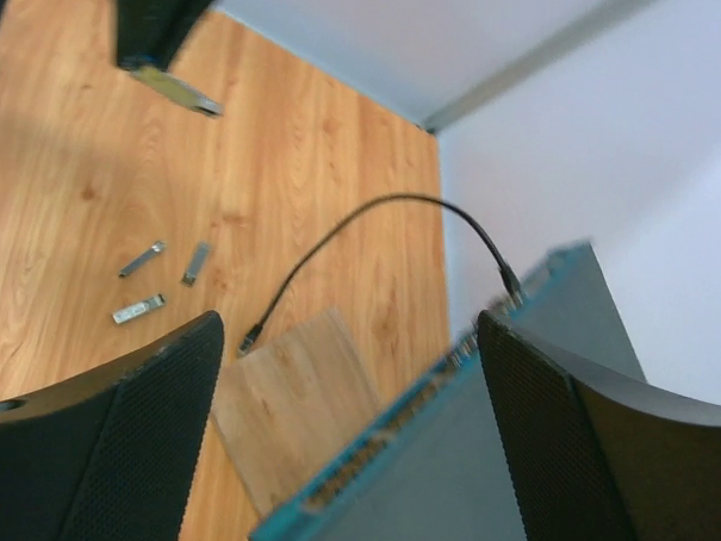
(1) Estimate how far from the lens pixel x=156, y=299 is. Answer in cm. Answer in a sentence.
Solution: Pixel x=156, y=299 has a depth from the camera of 49.2 cm.
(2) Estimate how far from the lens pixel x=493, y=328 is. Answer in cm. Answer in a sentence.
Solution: Pixel x=493, y=328 has a depth from the camera of 13.6 cm.
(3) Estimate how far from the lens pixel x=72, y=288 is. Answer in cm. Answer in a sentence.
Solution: Pixel x=72, y=288 has a depth from the camera of 45.1 cm.
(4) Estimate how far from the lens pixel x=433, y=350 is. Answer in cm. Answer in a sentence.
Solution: Pixel x=433, y=350 has a depth from the camera of 77.4 cm.
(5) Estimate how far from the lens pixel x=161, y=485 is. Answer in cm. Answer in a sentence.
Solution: Pixel x=161, y=485 has a depth from the camera of 10.3 cm.
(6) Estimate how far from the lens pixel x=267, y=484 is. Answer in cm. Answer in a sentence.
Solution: Pixel x=267, y=484 has a depth from the camera of 51.8 cm.
